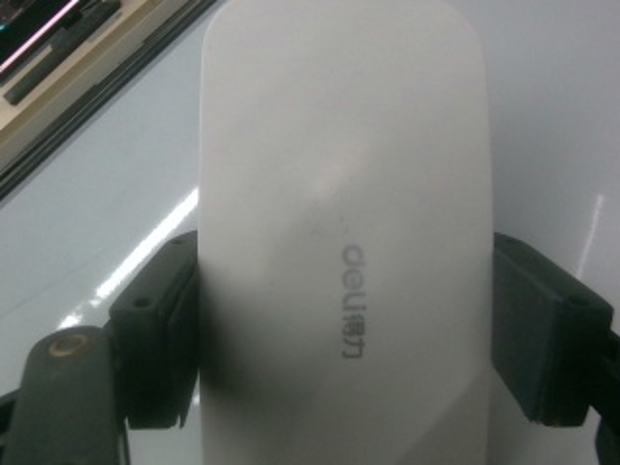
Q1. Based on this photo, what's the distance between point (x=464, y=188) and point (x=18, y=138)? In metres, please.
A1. 1.112 m

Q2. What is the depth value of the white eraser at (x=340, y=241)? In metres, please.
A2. 0.088 m

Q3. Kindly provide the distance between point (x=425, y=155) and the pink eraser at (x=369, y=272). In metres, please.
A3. not visible

